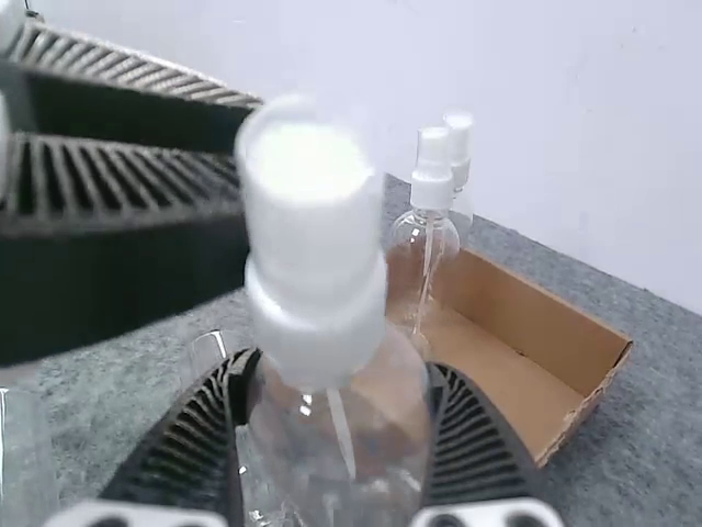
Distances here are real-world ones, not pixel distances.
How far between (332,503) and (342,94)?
0.55 meters

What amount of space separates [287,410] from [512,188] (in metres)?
0.43

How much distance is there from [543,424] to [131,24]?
924mm

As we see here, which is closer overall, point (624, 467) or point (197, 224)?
point (197, 224)

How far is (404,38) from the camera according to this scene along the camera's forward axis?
1.697ft

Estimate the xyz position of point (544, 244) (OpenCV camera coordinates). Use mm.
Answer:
(182, -20, 492)

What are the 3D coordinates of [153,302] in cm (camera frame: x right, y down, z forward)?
(-3.5, 0.6, 8.4)

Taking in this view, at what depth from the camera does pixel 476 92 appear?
0.48 meters

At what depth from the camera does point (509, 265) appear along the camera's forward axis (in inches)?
17.96

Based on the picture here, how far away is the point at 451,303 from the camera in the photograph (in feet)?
1.25

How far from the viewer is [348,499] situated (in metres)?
0.11

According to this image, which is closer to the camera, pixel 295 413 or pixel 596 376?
pixel 295 413

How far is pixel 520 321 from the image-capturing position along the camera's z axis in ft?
1.10

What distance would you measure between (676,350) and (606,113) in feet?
0.65

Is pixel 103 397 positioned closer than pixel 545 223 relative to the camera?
Yes

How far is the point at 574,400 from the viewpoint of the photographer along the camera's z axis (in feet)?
1.05

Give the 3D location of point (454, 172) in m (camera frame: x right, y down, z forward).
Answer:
(0.051, -0.050, 0.271)

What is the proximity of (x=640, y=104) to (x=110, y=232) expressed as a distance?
42.7cm

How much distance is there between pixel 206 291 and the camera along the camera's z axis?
0.295ft

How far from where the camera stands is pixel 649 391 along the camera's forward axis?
33.9cm

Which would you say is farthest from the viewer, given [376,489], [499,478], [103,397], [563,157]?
[563,157]

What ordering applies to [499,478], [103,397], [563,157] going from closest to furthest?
[499,478]
[103,397]
[563,157]
